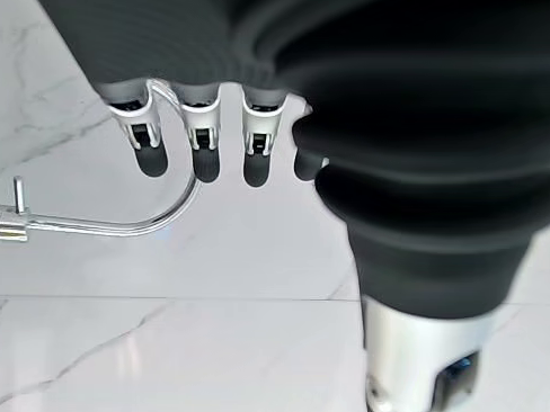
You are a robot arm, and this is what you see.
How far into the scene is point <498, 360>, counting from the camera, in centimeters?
It's roughly 88.7 centimeters from the lens.
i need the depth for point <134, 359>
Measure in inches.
The camera is 23.5 inches from point <134, 359>.
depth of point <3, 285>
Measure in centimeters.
Close to 50.0 centimeters.
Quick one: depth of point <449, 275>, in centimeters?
It's about 6.2 centimeters away.
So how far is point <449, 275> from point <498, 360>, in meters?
1.068 meters
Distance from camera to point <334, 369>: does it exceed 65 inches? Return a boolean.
false
